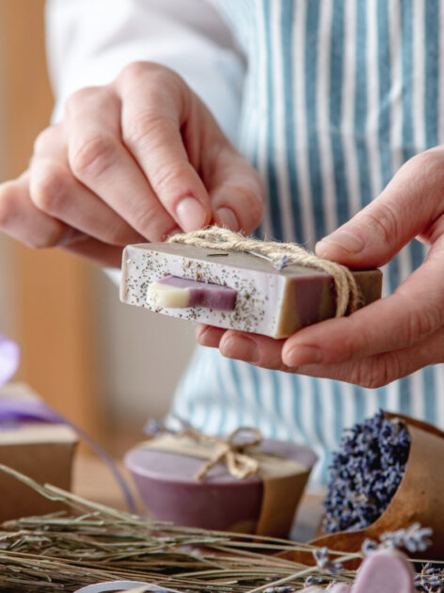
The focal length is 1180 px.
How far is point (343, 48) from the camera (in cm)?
65.8
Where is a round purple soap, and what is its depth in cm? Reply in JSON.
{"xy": [205, 493], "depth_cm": 51.3}
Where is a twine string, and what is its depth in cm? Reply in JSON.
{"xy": [277, 259], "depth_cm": 43.5}
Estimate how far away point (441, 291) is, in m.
0.428
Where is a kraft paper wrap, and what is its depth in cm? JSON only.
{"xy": [269, 472], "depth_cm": 52.1}
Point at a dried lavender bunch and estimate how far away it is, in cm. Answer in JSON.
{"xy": [365, 472], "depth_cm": 47.1}
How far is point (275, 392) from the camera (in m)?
0.709
